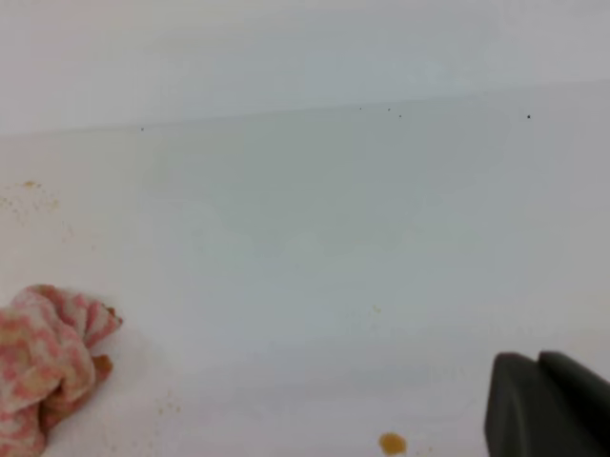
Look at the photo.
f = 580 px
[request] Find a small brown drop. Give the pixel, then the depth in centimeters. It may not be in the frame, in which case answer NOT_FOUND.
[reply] (x=393, y=442), 27.8 cm
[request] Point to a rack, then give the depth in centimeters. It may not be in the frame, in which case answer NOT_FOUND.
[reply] NOT_FOUND
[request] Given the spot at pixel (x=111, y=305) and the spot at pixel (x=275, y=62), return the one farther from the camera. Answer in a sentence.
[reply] Out of the spot at pixel (x=111, y=305) and the spot at pixel (x=275, y=62), the one further from the camera is the spot at pixel (x=275, y=62).
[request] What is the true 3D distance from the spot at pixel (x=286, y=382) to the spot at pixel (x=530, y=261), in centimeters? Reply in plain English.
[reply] Straight-line distance, the spot at pixel (x=286, y=382) to the spot at pixel (x=530, y=261): 18.3 cm.
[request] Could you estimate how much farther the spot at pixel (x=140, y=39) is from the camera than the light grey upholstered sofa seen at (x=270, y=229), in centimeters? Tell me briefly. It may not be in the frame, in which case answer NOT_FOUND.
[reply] NOT_FOUND
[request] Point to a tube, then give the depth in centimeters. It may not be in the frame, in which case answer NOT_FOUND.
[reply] NOT_FOUND
